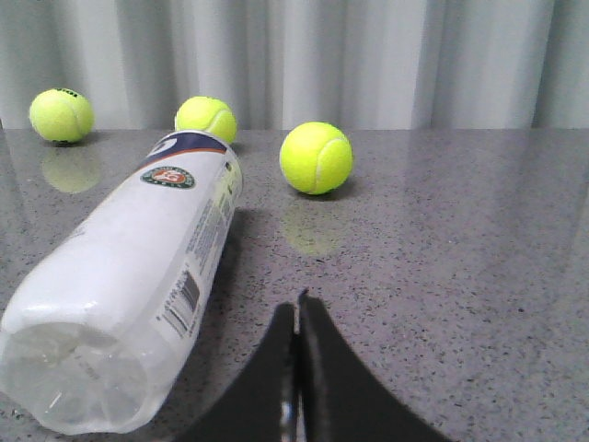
How much further from the lens than the can @ <139, 277> is pixel <254, 305>, in cm?
8.8
What's the distance to pixel <236, 429> from the camera position, in cm?
6.4
Distance of pixel <17, 424> from the lens, in cm?
19.1
Which is closest to the camera between pixel <163, 86> and pixel <550, 246>?
pixel <550, 246>
distance from pixel <307, 71> to the can @ <139, 277>, in cm?
49.3
If you measured straight from pixel <254, 305> to pixel <102, 154> with a ruler, what would you get, in cm?
35.7
What's the distance from my viewpoint to pixel <307, 71>, in cm?
61.5
